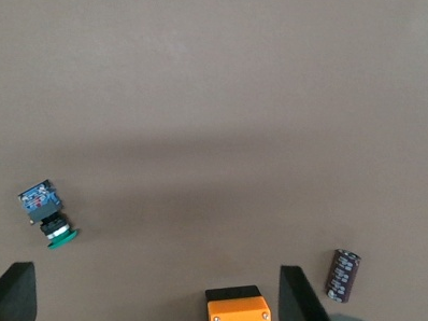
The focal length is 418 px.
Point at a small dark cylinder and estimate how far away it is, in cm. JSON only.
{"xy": [343, 275], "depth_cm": 54.6}
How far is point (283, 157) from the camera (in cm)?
54.3
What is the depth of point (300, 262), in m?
0.559
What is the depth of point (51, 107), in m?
0.514
